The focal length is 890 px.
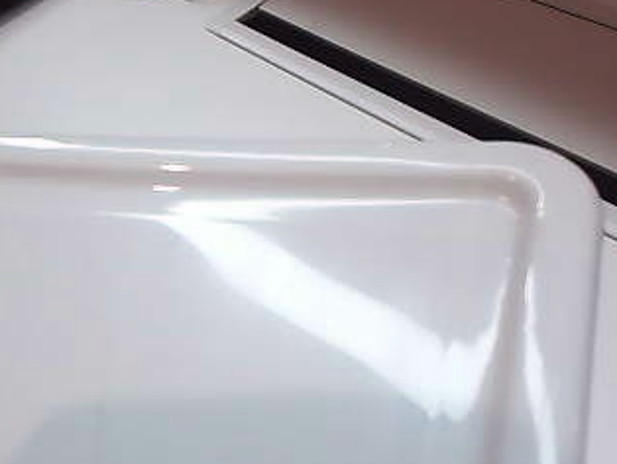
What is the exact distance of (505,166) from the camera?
0.154 meters

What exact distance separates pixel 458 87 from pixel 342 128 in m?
0.057

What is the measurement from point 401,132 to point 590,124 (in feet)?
0.258

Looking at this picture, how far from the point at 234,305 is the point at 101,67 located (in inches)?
14.81

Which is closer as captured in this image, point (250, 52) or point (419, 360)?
point (419, 360)

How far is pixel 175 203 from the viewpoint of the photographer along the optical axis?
0.544 feet

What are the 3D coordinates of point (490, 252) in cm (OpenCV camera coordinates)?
(2.9, 0.3, 14.4)

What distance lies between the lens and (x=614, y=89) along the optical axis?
1.333 feet

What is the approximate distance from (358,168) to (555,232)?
3.6 centimetres

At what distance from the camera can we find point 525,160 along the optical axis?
155 mm

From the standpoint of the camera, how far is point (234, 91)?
0.456m

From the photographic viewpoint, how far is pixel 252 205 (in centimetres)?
16.2

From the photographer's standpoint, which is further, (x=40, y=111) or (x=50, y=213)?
(x=40, y=111)

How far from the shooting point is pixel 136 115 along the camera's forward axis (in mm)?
456

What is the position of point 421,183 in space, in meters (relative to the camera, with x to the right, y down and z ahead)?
(0.019, -0.008, 0.156)

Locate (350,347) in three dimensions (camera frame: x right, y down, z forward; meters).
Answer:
(0.006, 0.017, 0.135)

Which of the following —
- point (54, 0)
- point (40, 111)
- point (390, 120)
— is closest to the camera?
point (390, 120)

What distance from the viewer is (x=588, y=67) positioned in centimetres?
42.0

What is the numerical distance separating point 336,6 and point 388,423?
394mm

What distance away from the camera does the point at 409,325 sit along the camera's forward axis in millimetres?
136

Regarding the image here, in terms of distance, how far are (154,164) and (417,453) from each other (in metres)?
0.080

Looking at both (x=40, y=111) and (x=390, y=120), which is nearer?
(x=390, y=120)

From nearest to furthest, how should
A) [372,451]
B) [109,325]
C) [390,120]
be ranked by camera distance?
[372,451] → [109,325] → [390,120]
